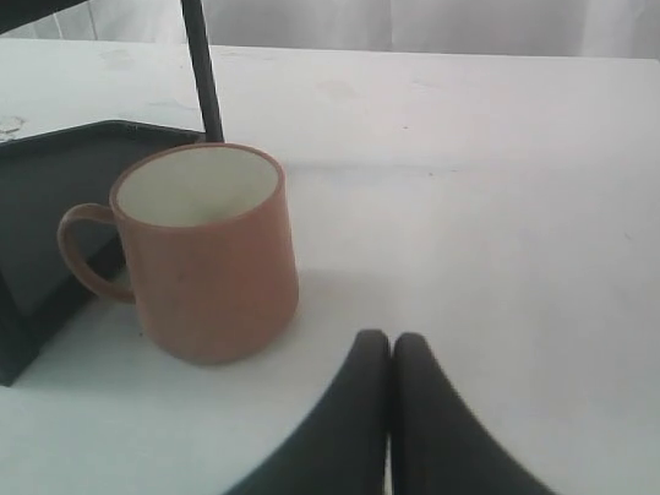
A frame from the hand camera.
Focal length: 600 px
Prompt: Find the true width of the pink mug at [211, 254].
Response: The pink mug at [211, 254] has a width of 11.3 centimeters.

